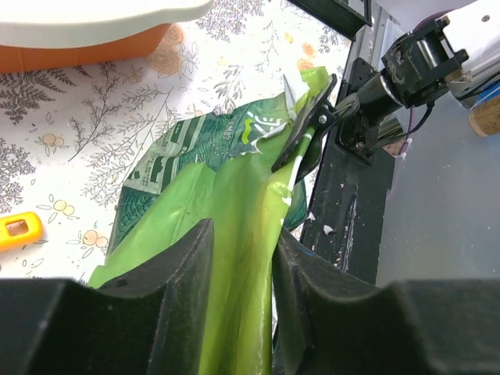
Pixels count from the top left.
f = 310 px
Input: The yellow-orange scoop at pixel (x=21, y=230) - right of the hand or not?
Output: No
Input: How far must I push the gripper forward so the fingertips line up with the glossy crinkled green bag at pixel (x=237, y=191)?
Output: Around 0.029 meters
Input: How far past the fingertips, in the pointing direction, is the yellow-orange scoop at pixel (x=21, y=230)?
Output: Around 0.036 meters
